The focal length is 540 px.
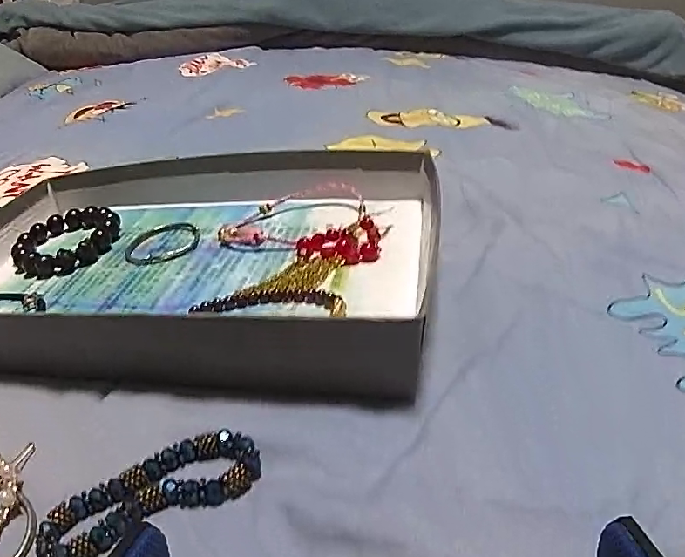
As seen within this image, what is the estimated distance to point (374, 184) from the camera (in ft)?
1.136

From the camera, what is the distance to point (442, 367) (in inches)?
8.05

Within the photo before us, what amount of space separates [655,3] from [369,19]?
165.0 cm

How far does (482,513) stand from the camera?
5.60 inches

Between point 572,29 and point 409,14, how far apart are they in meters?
0.358

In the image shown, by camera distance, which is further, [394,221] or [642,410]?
[394,221]

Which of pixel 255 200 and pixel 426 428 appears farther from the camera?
pixel 255 200

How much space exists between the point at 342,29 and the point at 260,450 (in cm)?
113.3

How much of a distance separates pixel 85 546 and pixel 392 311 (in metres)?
0.158

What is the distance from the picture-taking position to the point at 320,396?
0.190 m

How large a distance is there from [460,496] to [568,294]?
0.142m

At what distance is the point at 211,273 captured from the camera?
28.3cm

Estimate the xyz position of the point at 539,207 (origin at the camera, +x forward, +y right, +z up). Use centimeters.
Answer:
(35.0, 13.3, 5.3)

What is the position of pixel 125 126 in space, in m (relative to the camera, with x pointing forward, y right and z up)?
(0.617, -0.270, 0.198)

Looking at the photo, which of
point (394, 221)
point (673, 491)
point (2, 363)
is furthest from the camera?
point (394, 221)

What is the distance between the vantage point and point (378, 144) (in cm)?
47.6

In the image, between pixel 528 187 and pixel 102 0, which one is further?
pixel 102 0

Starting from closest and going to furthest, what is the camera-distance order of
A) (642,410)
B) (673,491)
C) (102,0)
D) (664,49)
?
1. (673,491)
2. (642,410)
3. (664,49)
4. (102,0)

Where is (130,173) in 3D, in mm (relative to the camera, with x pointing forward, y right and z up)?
(369, -155, 81)

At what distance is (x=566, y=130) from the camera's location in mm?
552

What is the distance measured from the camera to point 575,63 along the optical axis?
103.7 cm

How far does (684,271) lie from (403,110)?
0.405m

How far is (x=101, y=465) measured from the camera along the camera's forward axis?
165mm
